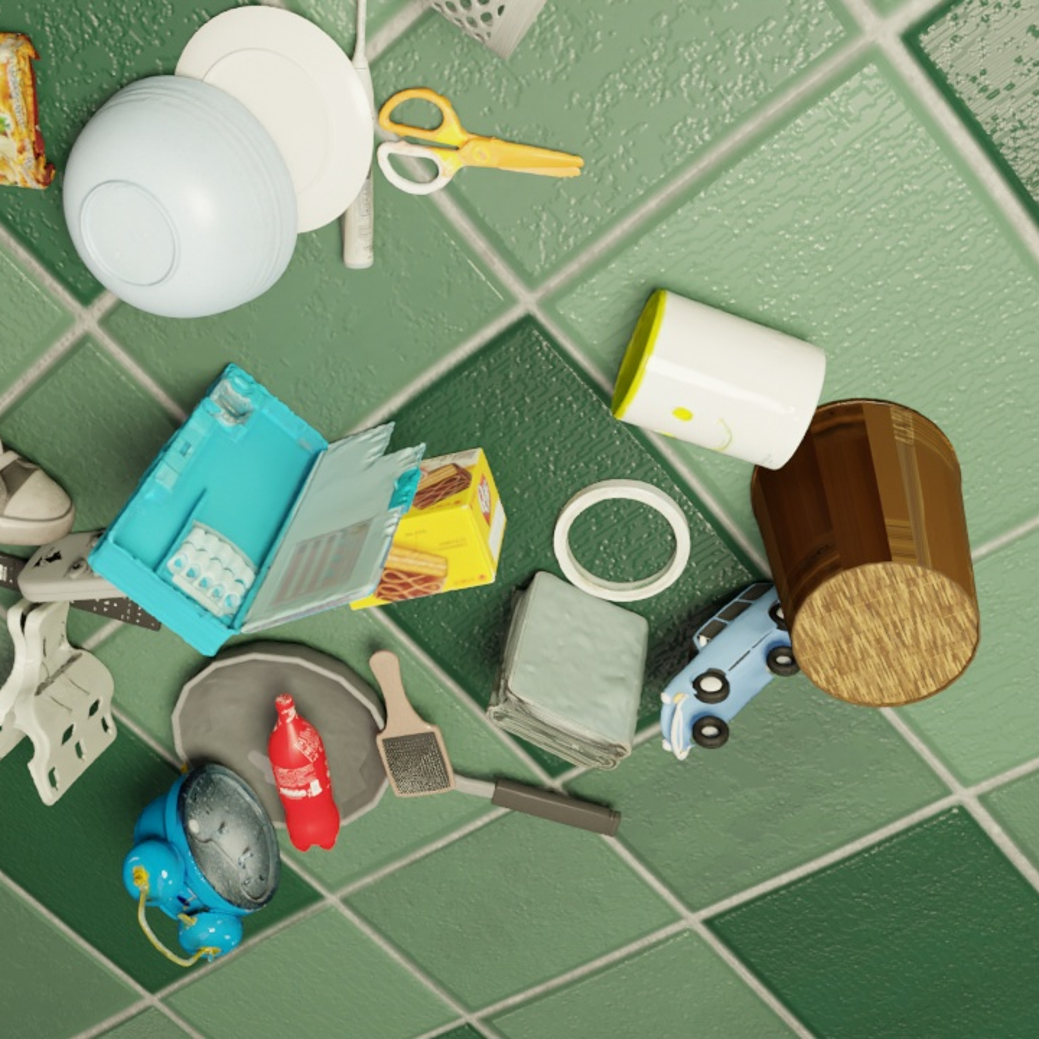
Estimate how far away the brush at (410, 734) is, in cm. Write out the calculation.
Edge pixels: (379, 651), (427, 795)
True span across the view ~ 11.3 cm
Span in the image = sqrt((427 - 379)**2 + (795 - 651)**2) = 152 px
Focal length ~ 1320 px
Depth = focal length * true span / span in the image = 1320 * 11.3 / 152 = 98.1 cm
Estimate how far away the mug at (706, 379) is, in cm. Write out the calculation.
Edge pixels: (627, 349), (814, 415)
True span across the view ~ 12.1 cm
Span in the image = sqrt((814 - 627)**2 + (415 - 349)**2) = 198 px
Depth = focal length * true span / span in the image = 1320 * 12.1 / 198 = 80.7 cm
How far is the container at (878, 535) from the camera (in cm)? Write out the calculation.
Edge pixels: (861, 398), (861, 706)
True span across the view ~ 18.7 cm
Span in the image = 706 - 398 = 308 px
Depth = focal length * true span / span in the image = 1320 * 18.7 / 308 = 80.1 cm
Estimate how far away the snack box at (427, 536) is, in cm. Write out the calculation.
Edge pixels: (481, 449), (351, 607)
True span across the view ~ 13.9 cm
Span in the image = sqrt((481 - 351)**2 + (607 - 449)**2) = 205 px
Depth = focal length * true span / span in the image = 1320 * 13.9 / 205 = 89.5 cm
